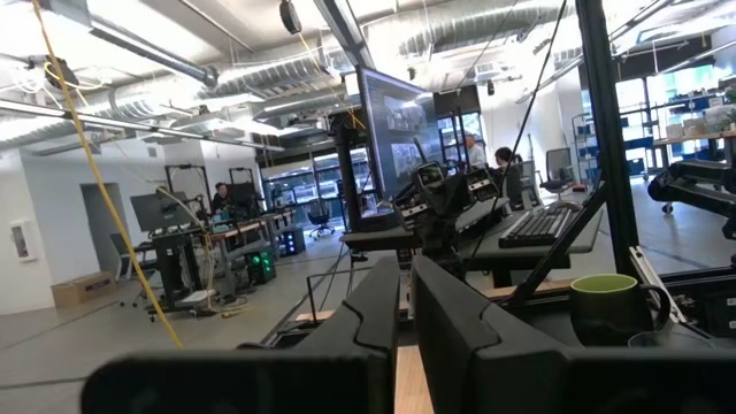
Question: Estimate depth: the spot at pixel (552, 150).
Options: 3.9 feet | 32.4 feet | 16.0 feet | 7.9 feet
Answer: 16.0 feet

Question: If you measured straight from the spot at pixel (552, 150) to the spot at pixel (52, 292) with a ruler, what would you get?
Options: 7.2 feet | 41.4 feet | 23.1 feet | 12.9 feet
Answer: 23.1 feet

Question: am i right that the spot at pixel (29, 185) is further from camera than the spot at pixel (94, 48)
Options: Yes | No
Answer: Yes

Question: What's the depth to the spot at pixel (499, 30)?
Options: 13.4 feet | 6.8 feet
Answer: 13.4 feet

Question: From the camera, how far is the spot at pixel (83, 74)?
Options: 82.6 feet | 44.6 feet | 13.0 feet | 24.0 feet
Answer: 13.0 feet

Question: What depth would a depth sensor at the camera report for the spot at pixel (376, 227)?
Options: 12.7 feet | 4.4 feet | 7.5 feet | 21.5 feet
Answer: 4.4 feet

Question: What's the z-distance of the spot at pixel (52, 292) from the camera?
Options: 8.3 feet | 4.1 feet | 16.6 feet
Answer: 16.6 feet

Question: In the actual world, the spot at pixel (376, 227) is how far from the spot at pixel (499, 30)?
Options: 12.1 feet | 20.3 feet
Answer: 12.1 feet

